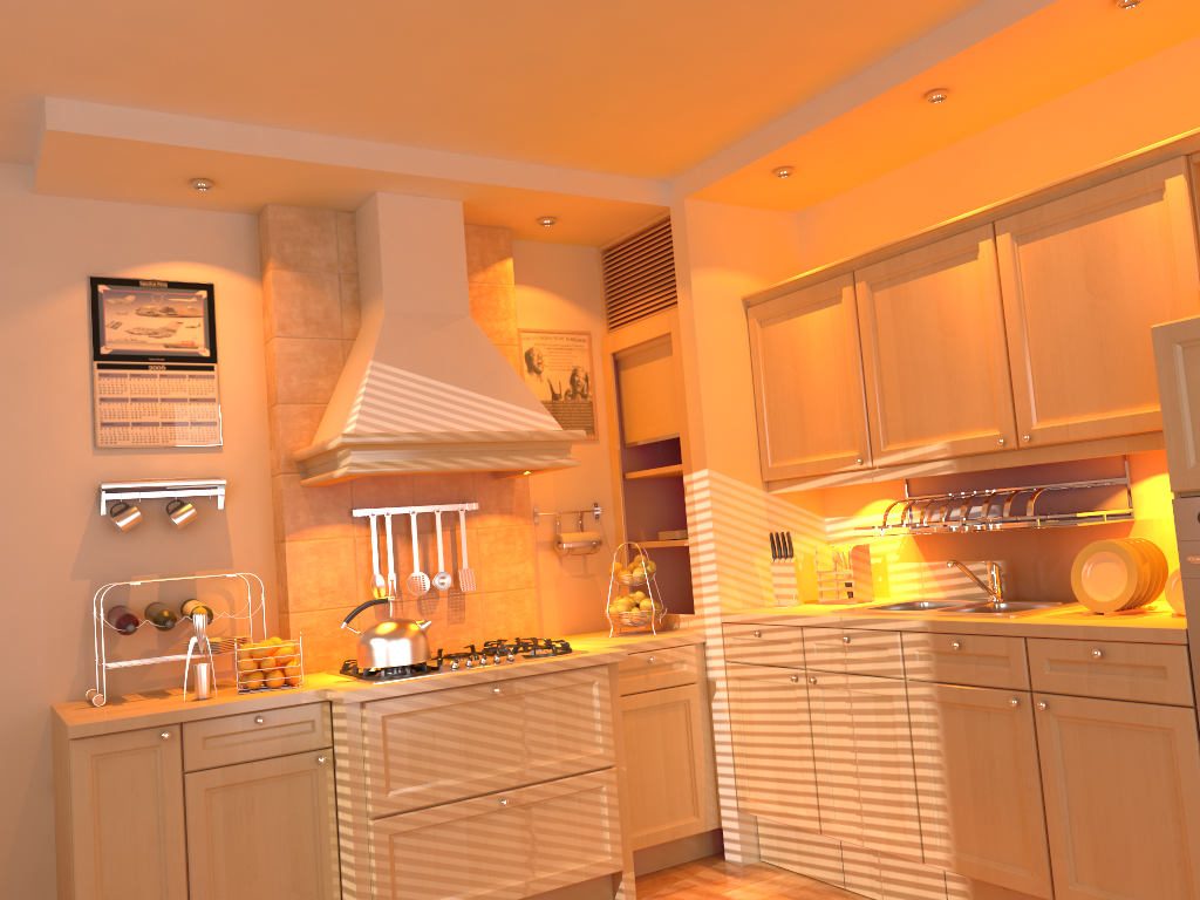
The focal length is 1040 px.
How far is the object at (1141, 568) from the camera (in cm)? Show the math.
Opposite edges: (1136, 538), (1132, 608)
Physical size ≈ 20.1 cm
Size in pixels = sqrt((1136 - 1132)^2 + (608 - 538)^2) = 70 px
Distance = focal length * physical size / size in pixels = 1040 * 20.1 / 70 = 298.6 cm
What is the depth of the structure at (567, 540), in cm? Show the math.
Opposite edges: (534, 508), (598, 551)
Physical size ≈ 33.3 cm
Size in pixels = sqrt((598 - 534)^2 + (551 - 508)^2) = 77 px
Distance = focal length * physical size / size in pixels = 1040 * 33.3 / 77 = 449.8 cm
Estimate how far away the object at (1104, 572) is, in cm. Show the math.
Opposite edges: (1103, 540), (1103, 613)
Physical size ≈ 20.6 cm
Size in pixels = 613 - 540 = 73 px
Distance = focal length * physical size / size in pixels = 1040 * 20.6 / 73 = 293.5 cm
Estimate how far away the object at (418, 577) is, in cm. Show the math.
Opposite edges: (414, 510), (414, 596)
Physical size ≈ 32.5 cm
Size in pixels = 596 - 510 = 86 px
Distance = focal length * physical size / size in pixels = 1040 * 32.5 / 86 = 393.0 cm
